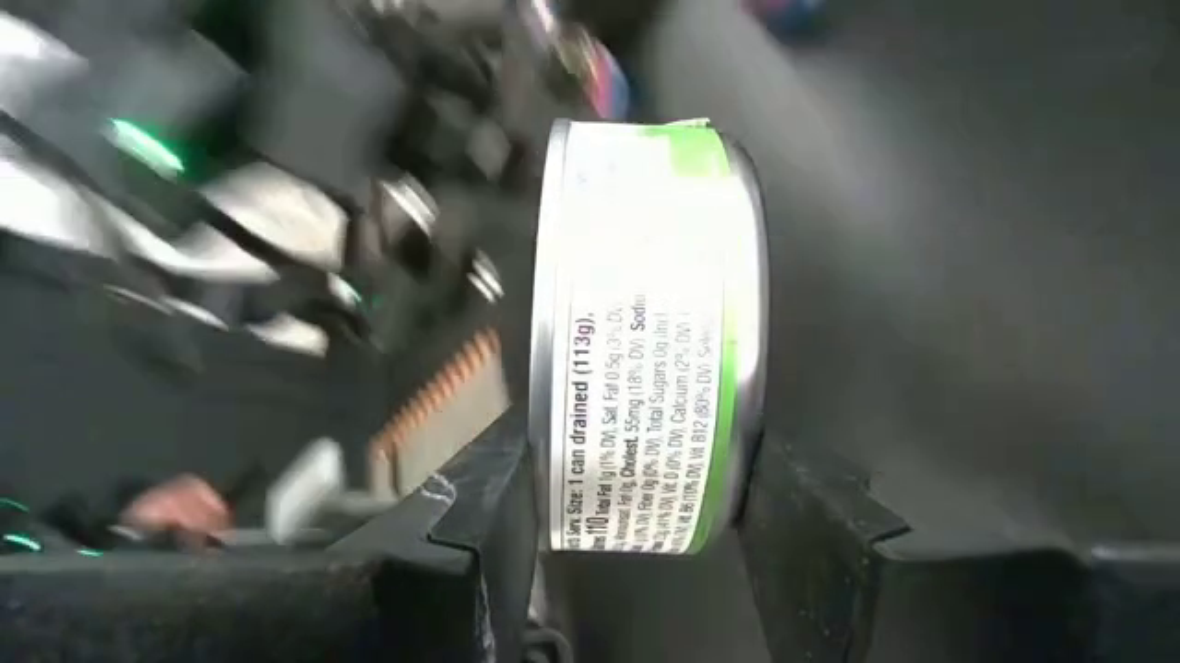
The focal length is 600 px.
Give an estimate of the overall length of the can at pixel (649, 288).
A. 33 millimeters B. 71 millimeters
Answer:
B. 71 millimeters
